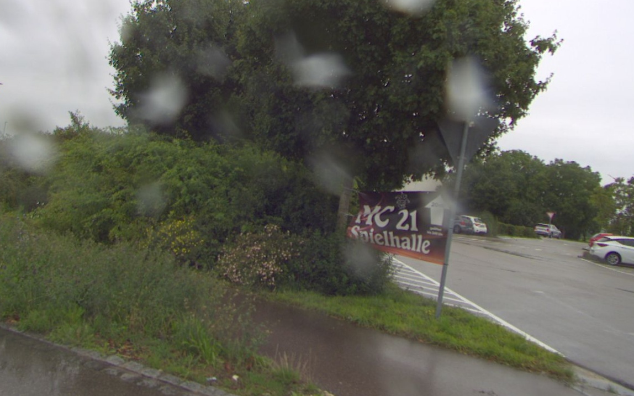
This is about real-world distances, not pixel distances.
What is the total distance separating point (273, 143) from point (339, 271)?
2.26 m

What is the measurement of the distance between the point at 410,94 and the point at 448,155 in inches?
47.1

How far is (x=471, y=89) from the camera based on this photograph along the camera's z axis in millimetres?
7241

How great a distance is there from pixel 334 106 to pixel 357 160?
972mm

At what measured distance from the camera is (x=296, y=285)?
8521 millimetres

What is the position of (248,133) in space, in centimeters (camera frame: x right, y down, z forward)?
(-168, -151, 1311)

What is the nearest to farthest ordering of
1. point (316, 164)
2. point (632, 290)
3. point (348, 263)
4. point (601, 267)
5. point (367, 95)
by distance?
point (367, 95) → point (348, 263) → point (316, 164) → point (632, 290) → point (601, 267)

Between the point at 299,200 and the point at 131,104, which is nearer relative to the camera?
the point at 299,200

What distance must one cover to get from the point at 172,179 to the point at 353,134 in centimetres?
369

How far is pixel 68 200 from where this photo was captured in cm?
1104

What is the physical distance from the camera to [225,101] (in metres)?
14.6

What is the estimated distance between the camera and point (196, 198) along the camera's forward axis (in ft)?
31.4

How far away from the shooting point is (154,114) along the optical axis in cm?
1241

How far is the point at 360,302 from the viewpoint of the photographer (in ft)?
26.5

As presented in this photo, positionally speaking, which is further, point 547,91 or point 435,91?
point 547,91

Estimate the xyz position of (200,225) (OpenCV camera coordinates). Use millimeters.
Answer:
(-2059, 463, 9484)

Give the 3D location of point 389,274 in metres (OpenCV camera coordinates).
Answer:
(1.12, 1.16, 8.79)

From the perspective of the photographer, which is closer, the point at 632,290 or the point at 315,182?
the point at 315,182

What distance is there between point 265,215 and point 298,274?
1.72 m

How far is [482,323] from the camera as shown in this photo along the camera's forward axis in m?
7.73

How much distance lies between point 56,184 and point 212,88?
13.8 feet

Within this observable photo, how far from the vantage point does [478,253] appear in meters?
20.7

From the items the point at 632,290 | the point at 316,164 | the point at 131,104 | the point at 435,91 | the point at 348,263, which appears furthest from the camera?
the point at 632,290
